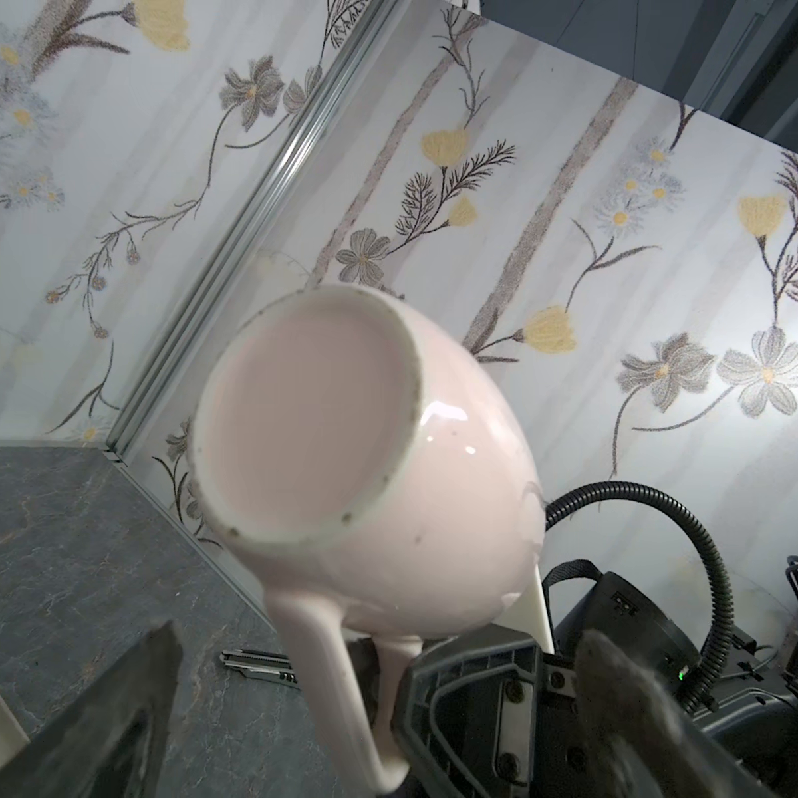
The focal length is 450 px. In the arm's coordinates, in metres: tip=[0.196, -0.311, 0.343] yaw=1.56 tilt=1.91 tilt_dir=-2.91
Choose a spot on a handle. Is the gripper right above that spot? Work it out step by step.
Handle: pixel (306, 616)
Going straight down, the gripper lands at: (373, 652)
Gap right in the picture: about -0.016 m
Gap up in the picture: about -0.002 m
Picture right, in the arm's axes = (cos(yaw), sin(yaw)) = (cos(1.56), sin(1.56)) = (0.011, 1.000)
Picture up, in the arm's axes = (-sin(yaw), cos(yaw)) = (-1.000, 0.011)
Move = gap right * picture right + gap up * picture up = -0.016 * (0.011, 1.000) + (-0.002) * (-1.000, 0.011) = (0.002, -0.016) m
New position = tip + move = (0.196, -0.311) + (0.002, -0.016) = (0.198, -0.327) m
Distance to move = sqrt(0.002^2 + (-0.016)^2) = 0.016 m
Lined up (within 0.02 m)? 0.016 < 0.02, so yes
